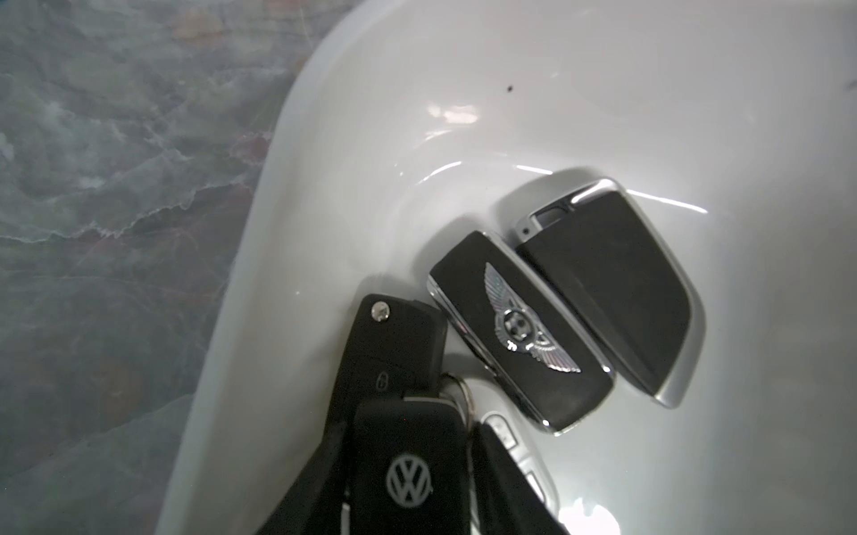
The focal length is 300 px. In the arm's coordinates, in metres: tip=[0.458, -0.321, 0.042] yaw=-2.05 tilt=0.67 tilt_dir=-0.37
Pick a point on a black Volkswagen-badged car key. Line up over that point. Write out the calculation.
Black Volkswagen-badged car key: pixel (407, 477)
Going straight down, the gripper lands at: (414, 438)
Gap right in the picture ≈ 0.000 m
Gap up in the picture ≈ -0.003 m
Picture right, in the arm's axes = (cos(yaw), sin(yaw)) = (cos(-2.05), sin(-2.05)) = (-0.461, -0.887)
Picture up, in the arm's axes = (-sin(yaw), cos(yaw)) = (0.887, -0.461)
Move = gap right × picture right + gap up × picture up = 0.000 × (-0.461, -0.887) + (-0.003) × (0.887, -0.461) = (-0.003, 0.001) m
Target = tip + move = (0.458, -0.321) + (-0.003, 0.001) = (0.455, -0.320) m
Distance to move = √((-0.003)² + 0.001²) = 0.003 m
Lined up already (within 0.02 m)? 0.003 < 0.02, so yes
